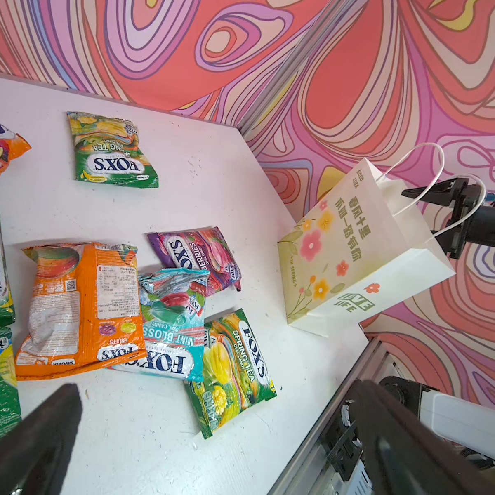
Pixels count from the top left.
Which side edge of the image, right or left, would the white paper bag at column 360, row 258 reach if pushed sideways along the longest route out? left
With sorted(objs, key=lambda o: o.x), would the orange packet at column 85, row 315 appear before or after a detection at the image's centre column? before
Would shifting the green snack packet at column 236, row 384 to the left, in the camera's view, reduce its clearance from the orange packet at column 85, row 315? yes
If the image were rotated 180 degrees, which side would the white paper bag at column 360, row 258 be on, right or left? left
